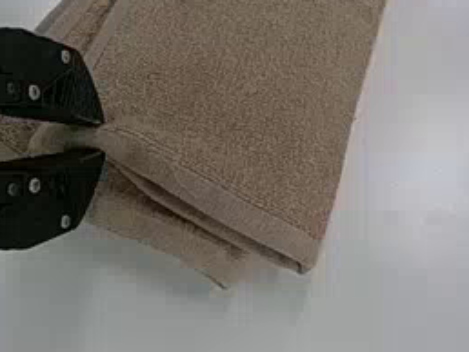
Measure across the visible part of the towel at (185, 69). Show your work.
True size ≈ 19.3 cm
Opposite edges: (41, 32), (354, 114)
Size in the image = sqrt((354 - 41)^2 + (114 - 32)^2) = 324 px
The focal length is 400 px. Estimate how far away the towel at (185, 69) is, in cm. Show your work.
Distance = focal length * true size / size in the image = 400 * 19.3 / 324 = 23.8 cm
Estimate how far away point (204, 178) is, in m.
0.200
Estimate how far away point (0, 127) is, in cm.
20.3
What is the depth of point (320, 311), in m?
0.224
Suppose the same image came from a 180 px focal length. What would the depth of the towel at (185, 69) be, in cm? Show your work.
Distance = focal length * true size / size in the image = 180 * 19.3 / 324 = 10.7 cm
